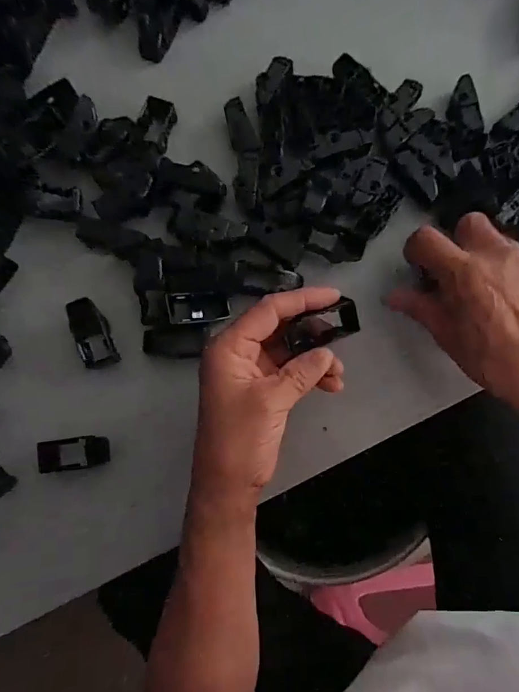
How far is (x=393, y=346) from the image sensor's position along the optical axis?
33.3cm

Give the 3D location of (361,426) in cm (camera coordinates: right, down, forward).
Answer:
(7.6, 6.0, 32.5)

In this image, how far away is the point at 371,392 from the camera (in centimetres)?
33.0

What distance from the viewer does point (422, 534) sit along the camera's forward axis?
494 millimetres

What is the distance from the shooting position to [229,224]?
1.086 feet

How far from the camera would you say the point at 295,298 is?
0.868 ft

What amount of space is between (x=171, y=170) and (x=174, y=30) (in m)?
0.116

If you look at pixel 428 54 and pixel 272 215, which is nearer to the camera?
pixel 272 215

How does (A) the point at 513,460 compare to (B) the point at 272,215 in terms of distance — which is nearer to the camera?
(B) the point at 272,215

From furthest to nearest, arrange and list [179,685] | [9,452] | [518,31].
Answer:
[518,31] > [9,452] > [179,685]

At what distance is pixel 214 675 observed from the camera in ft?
0.895

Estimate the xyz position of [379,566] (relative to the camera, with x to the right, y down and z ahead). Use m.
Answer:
(0.138, 0.253, 0.494)

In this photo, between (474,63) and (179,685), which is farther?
(474,63)

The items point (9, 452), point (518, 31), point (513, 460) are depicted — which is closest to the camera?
point (9, 452)

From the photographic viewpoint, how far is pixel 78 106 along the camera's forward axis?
0.352m

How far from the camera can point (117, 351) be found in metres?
0.333

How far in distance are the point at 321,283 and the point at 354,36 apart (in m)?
0.206

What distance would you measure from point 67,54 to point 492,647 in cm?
49.7

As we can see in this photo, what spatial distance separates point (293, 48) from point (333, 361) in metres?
0.262

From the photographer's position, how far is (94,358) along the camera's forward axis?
1.081 feet

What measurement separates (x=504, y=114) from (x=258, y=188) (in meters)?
0.195

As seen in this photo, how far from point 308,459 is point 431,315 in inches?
5.20

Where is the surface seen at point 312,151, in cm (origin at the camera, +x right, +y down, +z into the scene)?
(4.0, -14.3, 33.8)
